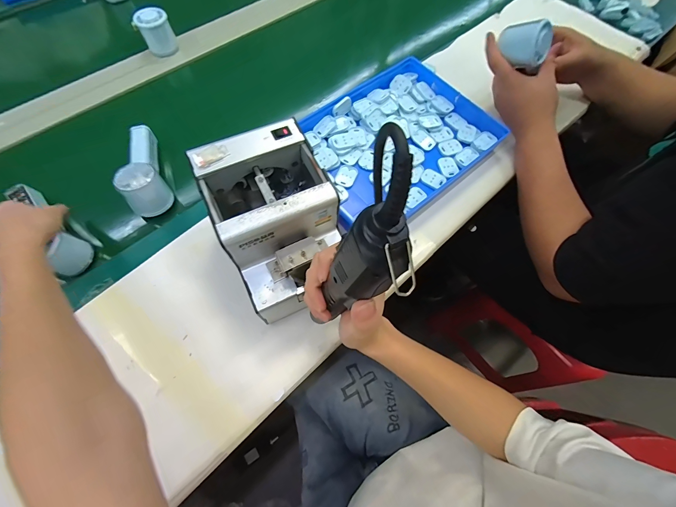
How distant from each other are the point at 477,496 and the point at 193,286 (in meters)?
0.450

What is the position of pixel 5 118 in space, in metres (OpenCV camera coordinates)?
(-0.577, -0.234, 0.517)

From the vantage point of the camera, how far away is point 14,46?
874 mm

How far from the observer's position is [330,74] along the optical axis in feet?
5.570

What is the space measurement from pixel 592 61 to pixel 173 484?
33.02 inches

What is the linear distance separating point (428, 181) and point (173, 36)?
1.828ft

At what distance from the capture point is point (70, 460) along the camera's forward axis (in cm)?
19.0

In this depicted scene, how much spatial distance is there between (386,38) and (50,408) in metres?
1.794

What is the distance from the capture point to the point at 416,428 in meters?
0.446

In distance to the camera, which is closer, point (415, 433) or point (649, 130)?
point (415, 433)

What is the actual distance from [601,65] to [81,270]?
881mm

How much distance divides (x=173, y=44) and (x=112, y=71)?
129 mm

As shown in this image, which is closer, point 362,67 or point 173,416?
point 173,416

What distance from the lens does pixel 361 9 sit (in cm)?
140.4

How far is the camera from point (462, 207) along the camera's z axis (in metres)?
0.472

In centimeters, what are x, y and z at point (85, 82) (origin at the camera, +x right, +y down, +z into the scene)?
(-48.1, -32.7, 56.9)

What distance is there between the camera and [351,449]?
0.456 metres

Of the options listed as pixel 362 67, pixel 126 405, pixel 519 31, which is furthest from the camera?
pixel 362 67

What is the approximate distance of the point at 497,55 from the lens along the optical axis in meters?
0.461

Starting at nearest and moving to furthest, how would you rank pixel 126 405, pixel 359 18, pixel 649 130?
pixel 126 405 < pixel 649 130 < pixel 359 18

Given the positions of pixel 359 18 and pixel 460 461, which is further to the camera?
pixel 359 18

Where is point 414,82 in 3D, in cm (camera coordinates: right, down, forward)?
(14.0, -31.1, 54.3)

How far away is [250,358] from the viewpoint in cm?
37.7
